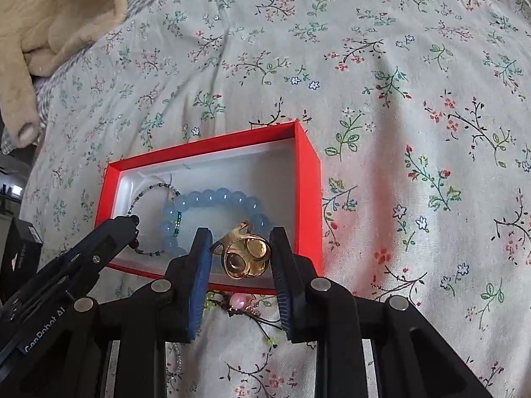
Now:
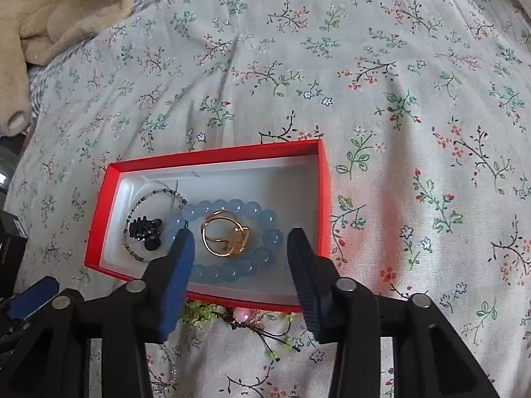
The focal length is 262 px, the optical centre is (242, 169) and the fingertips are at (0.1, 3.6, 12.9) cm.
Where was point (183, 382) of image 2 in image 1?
[187, 371]
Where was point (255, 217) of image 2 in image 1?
[240, 205]
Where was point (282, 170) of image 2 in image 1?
[264, 156]
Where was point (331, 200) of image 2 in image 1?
[320, 183]
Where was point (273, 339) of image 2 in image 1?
[269, 326]
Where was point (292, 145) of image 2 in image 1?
[271, 129]
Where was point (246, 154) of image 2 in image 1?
[231, 142]
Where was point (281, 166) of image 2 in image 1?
[263, 151]
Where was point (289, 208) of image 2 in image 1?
[272, 193]
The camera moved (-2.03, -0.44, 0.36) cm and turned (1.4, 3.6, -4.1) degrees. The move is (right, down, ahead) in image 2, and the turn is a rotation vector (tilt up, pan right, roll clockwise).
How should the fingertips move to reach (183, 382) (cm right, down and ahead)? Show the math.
Same point in image 1: (187, 371)
Lens distortion: significant, but it mostly cancels in the depth
Without the rotation = (187, 371) rotated by (-1.4, -3.6, 4.1) degrees = (153, 380)
Disparity in x = 153 - 183 = -30 px
Pixels from centre = 153 - 242 = -89 px
Depth = (focal length * move right - pixels from centre * move ahead) / disparity = (262 * (-2.03) - (-89) * 0.36) / (-30) = (-531.86 - (-32.04)) / (-30) = -499.82 / (-30) = 16.7 cm
Right of the camera: about -5.2 cm
Down from the camera: about 18.6 cm
From the fingertips = (right, down, depth) - fingertips = (-5.2, 18.6, 16.7) - (0.1, 3.6, 12.9) = (-5.3, 15.0, 3.8) cm
Between the fingers? no
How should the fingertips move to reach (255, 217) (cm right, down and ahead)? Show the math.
Same point in image 1: (240, 205)
Lens distortion: small
Without the rotation = (240, 205) rotated by (-1.4, -3.6, 4.1) degrees = (221, 211)
Disparity in x = 221 - 255 = -34 px
Pixels from centre = 221 - 242 = -21 px
Depth = (focal length * move right - pixels from centre * move ahead) / disparity = (262 * (-2.03) - (-21) * 0.36) / (-34) = (-531.86 - (-7.56)) / (-34) = -524.3 / (-34) = 15.4 cm
Right of the camera = (x - centre x) * depth / focal length = (255 - 242) * 15.4 / 262 = 0.8 cm
Down from the camera = (y - centre y) * depth / focal length = (217 - 169) * 15.4 / 262 = 2.8 cm
From the fingertips = (right, down, depth) - fingertips = (0.8, 2.8, 15.4) - (0.1, 3.6, 12.9) = (0.7, -0.8, 2.5) cm
Between the fingers? no
